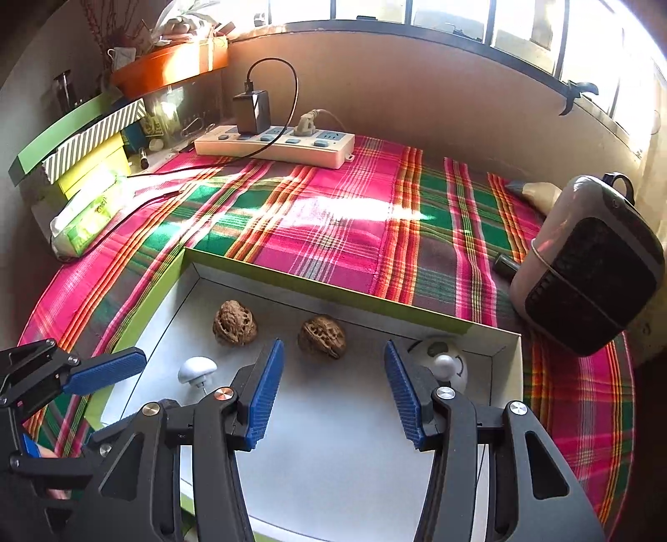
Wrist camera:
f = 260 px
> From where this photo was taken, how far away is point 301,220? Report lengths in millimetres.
Around 236 mm.
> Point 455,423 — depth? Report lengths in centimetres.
6.1 cm.
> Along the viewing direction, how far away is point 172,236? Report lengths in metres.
It's about 0.225 m away.
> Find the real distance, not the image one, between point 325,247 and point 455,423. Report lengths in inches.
6.9 in
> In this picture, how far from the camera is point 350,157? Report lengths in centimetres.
The camera is 32.4 cm from point 350,157.
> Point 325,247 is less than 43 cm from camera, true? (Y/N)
Y
